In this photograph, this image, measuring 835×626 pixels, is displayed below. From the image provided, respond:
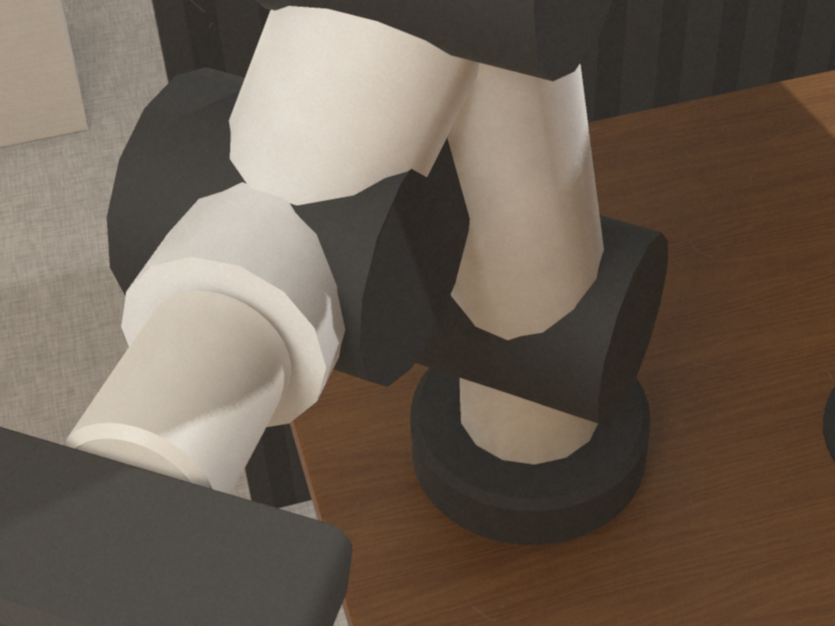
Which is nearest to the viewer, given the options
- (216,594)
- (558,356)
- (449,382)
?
(216,594)

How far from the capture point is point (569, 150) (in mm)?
523

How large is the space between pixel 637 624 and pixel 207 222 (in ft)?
1.04

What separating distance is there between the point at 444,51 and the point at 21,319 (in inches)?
56.17

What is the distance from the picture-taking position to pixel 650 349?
2.591ft

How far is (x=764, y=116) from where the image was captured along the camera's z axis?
922 mm

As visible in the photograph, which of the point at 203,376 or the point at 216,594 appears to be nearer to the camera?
the point at 216,594

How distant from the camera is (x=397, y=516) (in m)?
0.72

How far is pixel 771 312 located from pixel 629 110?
0.53m

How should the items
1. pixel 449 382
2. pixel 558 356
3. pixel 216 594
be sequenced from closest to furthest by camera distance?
1. pixel 216 594
2. pixel 558 356
3. pixel 449 382

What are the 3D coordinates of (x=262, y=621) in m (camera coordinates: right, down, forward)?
(-0.039, 0.076, 0.367)

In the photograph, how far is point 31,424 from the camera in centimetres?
166.1

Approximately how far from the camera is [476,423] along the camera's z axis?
69.3 centimetres

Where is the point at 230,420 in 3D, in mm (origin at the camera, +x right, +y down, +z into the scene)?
(-53, 31, 422)

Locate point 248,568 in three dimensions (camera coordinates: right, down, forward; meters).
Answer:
(-0.043, 0.065, 0.379)

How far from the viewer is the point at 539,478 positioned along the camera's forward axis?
0.69m

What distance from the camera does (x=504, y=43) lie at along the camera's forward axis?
1.345 feet

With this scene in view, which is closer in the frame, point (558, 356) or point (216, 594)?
point (216, 594)

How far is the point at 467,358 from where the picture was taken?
0.64 meters

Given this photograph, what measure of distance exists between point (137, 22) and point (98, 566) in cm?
191.8

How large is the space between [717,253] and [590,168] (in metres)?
0.30

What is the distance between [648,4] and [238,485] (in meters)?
0.69

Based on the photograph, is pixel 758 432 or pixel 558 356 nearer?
pixel 558 356
